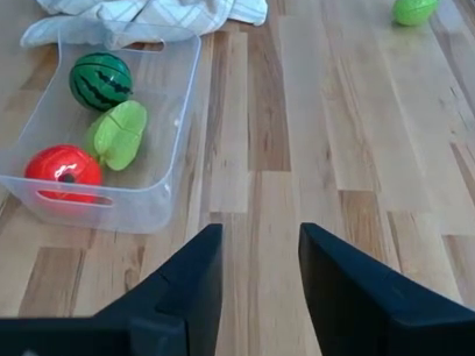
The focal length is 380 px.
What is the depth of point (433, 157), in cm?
39.7
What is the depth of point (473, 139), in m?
0.415
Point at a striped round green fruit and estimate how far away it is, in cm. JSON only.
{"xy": [100, 80], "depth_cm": 36.1}
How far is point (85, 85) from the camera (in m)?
0.361
